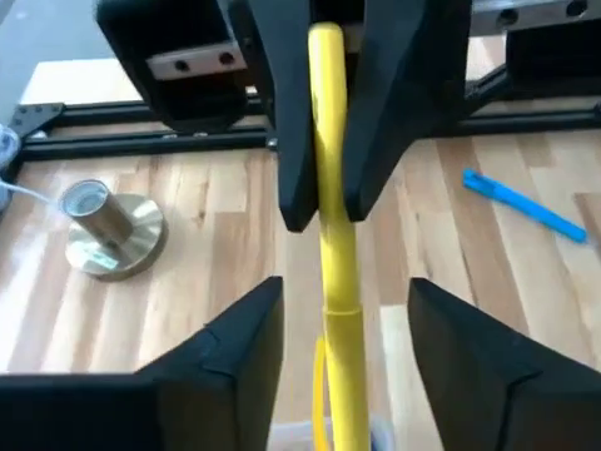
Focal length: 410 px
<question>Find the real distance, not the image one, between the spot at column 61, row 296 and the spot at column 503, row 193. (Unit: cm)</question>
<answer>Estimated: 46.3 centimetres.</answer>
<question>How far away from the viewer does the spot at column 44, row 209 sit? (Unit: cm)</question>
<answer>The camera is 46.6 centimetres from the spot at column 44, row 209.</answer>
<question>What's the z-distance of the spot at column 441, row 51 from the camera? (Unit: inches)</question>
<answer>Around 5.0 inches.</answer>
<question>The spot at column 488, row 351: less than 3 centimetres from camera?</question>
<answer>No.</answer>
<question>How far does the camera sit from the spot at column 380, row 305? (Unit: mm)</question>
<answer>Roughly 378 millimetres.</answer>
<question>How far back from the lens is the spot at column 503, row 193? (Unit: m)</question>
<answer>Roughly 0.417 metres from the viewpoint.</answer>
